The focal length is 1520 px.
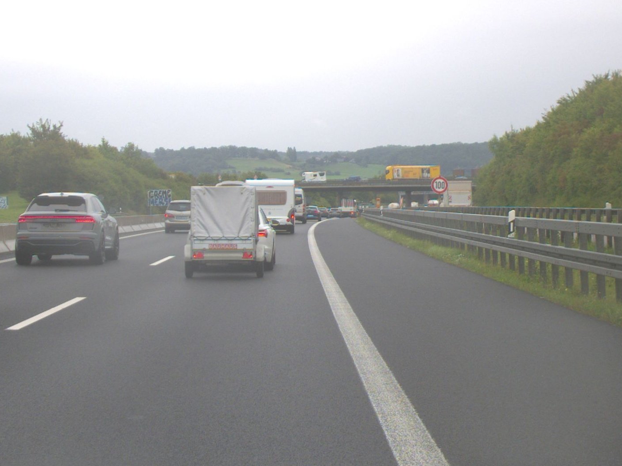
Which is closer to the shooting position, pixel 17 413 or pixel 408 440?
pixel 408 440

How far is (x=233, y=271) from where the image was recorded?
28638 millimetres

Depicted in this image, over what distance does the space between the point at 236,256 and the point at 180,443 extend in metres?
19.3

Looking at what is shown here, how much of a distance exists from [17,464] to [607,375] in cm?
626

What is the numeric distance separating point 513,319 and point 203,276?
10.8 m

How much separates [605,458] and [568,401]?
239 centimetres

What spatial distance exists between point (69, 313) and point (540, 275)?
1253 centimetres

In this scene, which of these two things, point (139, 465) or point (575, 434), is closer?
point (139, 465)

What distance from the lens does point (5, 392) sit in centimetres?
1191

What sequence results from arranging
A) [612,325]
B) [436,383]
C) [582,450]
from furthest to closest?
[612,325]
[436,383]
[582,450]

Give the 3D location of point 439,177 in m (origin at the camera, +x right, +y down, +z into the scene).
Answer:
(5.57, -2.37, 65.65)

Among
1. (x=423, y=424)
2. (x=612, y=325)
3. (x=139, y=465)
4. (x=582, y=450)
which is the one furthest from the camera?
(x=612, y=325)

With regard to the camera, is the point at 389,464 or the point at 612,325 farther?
the point at 612,325

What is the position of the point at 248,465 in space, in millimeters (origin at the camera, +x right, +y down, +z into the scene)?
(-354, 1318, 8669)

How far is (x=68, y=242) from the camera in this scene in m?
34.5

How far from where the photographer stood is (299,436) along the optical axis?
9668mm

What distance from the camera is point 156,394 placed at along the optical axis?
11.8 meters

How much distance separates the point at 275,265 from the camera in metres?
29.3

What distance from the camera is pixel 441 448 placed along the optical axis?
933 cm

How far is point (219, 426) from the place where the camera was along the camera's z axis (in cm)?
1000

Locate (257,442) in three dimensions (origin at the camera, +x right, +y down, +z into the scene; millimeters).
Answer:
(-335, 1298, 9466)

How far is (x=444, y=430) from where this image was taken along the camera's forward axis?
1008 cm

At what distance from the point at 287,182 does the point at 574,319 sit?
1984 inches
